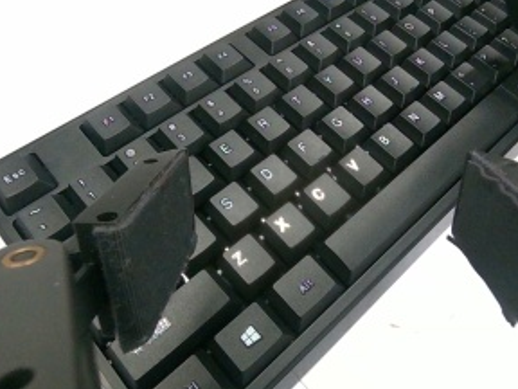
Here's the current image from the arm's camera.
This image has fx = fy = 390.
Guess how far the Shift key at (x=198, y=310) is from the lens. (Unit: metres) 0.123 metres
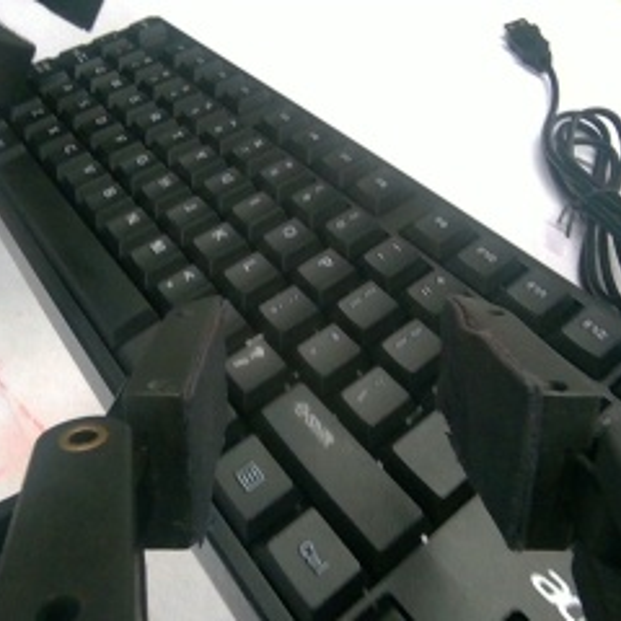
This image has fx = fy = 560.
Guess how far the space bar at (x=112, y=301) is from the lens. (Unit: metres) 0.177 metres
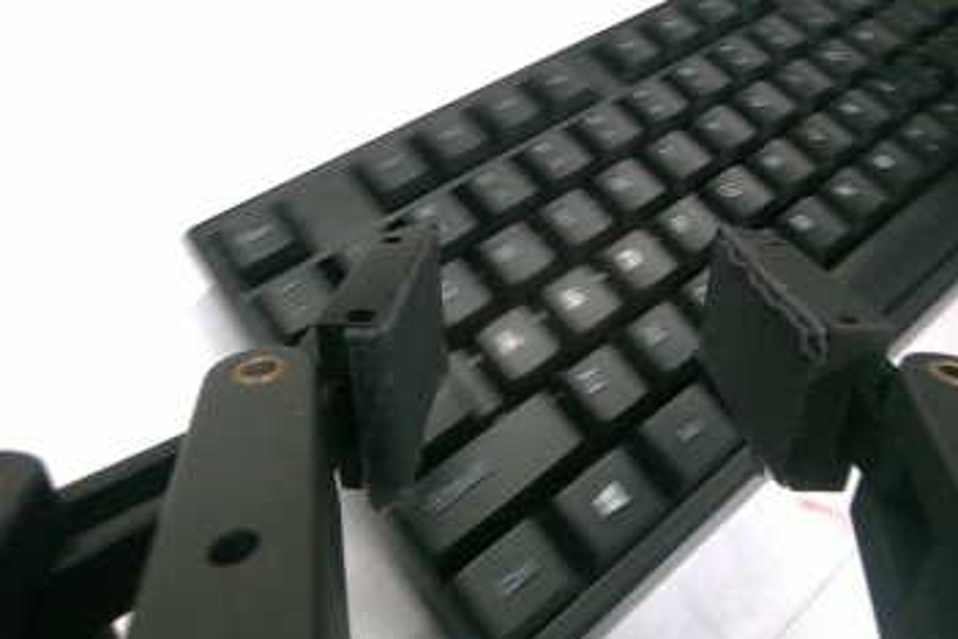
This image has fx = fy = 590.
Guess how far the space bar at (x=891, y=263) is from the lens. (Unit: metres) 0.155 metres
